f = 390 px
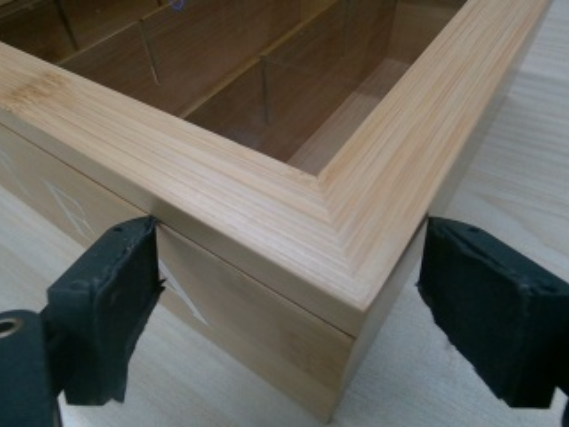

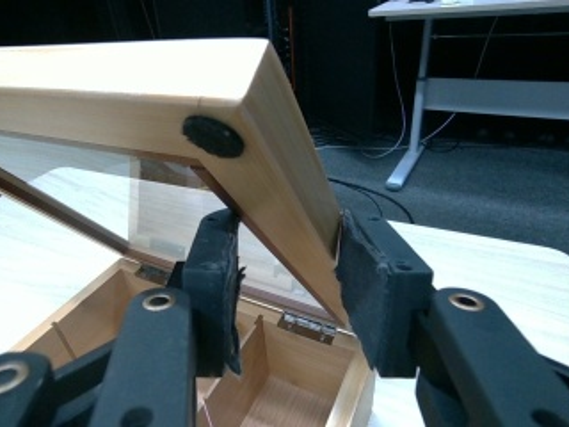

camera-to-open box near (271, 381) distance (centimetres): 30
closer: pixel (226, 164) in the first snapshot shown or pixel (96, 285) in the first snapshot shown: pixel (96, 285) in the first snapshot shown
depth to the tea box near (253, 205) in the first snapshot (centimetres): 8
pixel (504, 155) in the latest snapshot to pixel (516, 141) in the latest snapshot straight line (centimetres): 22
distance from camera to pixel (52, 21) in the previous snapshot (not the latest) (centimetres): 19
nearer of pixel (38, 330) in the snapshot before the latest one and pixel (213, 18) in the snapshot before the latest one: pixel (38, 330) in the snapshot before the latest one
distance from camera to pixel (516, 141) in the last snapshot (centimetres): 219
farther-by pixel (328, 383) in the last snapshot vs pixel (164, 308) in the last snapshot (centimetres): 21
